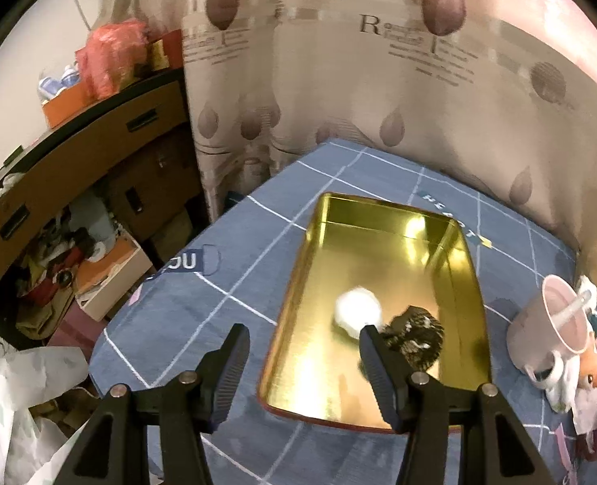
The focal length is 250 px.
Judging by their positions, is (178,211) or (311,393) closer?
(311,393)

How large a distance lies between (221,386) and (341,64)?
0.522m

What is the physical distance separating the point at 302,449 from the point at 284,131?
556 millimetres

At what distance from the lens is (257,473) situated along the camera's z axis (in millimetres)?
121

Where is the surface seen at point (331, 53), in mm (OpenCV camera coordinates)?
(62, -375, 380)

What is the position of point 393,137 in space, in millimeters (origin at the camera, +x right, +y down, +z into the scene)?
(187, -214, 439)

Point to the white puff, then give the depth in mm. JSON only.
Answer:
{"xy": [357, 312], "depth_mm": 193}

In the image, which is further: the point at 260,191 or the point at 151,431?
the point at 260,191

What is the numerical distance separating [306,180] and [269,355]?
286 mm

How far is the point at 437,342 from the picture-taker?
178 mm

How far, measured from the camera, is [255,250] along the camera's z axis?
0.930 ft

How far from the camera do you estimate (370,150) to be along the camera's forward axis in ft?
1.537

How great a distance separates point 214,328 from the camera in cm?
21.5

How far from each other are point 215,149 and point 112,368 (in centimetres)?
52.3

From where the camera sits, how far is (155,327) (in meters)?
0.209

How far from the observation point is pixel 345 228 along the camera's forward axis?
307 millimetres

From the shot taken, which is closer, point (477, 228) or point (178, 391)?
point (178, 391)

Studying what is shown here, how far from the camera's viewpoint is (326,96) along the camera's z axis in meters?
0.459
